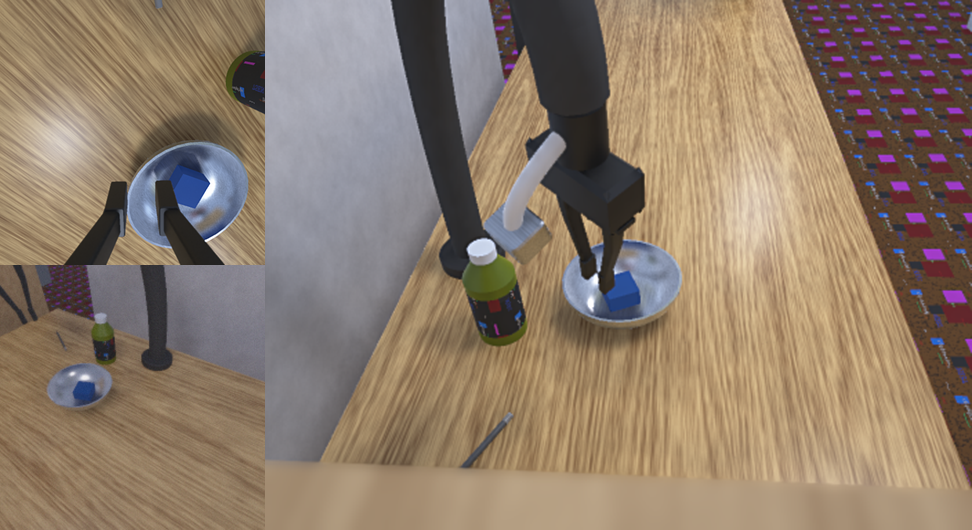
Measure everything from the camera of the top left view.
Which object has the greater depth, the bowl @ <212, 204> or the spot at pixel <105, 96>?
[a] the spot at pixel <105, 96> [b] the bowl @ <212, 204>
b
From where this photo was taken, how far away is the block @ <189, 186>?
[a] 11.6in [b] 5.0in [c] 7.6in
a
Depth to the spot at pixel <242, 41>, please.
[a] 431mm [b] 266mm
b
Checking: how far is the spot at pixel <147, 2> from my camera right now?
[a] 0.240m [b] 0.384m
a
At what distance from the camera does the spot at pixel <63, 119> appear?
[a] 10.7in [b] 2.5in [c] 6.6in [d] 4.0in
a
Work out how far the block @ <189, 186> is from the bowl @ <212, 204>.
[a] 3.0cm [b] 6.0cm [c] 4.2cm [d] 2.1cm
b
